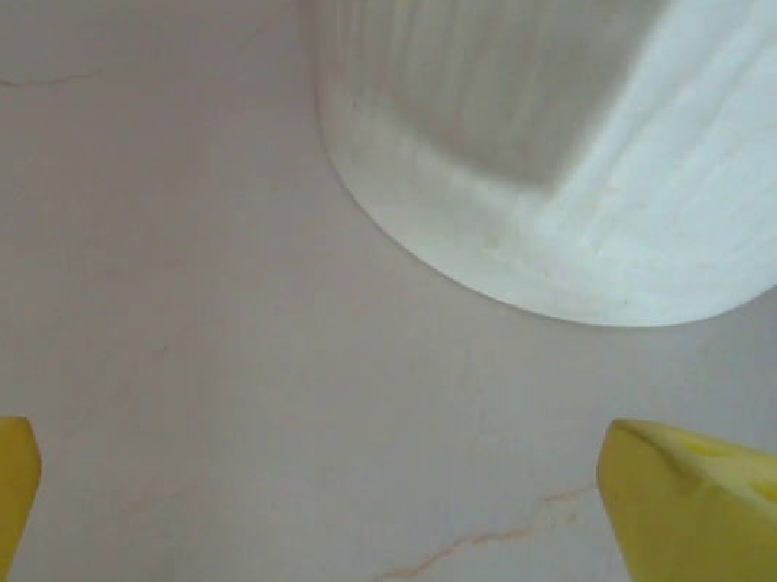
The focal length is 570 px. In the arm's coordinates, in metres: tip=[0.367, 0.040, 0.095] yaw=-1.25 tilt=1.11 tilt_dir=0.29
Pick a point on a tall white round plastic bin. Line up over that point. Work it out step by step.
Tall white round plastic bin: pixel (547, 76)
Where the gripper would land: (300, 538)
Gap right in the picture ≈ 0.052 m
Gap up in the picture ≈ 0.080 m
Picture right, in the arm's axes = (cos(yaw), sin(yaw)) = (cos(-1.25), sin(-1.25)) = (0.315, -0.949)
Picture up, in the arm's axes = (-sin(yaw), cos(yaw)) = (0.949, 0.315)
Move = gap right × picture right + gap up × picture up = 0.052 × (0.315, -0.949) + 0.080 × (0.949, 0.315) = (0.092, -0.024) m
Goal = tip + move = (0.367, 0.040) + (0.092, -0.024) = (0.459, 0.016) m
Length of the move = √(0.092² + (-0.024)²) = 0.095 m
Lined up to begin with (within 0.02 m)? 0.095 ≥ 0.02, so no
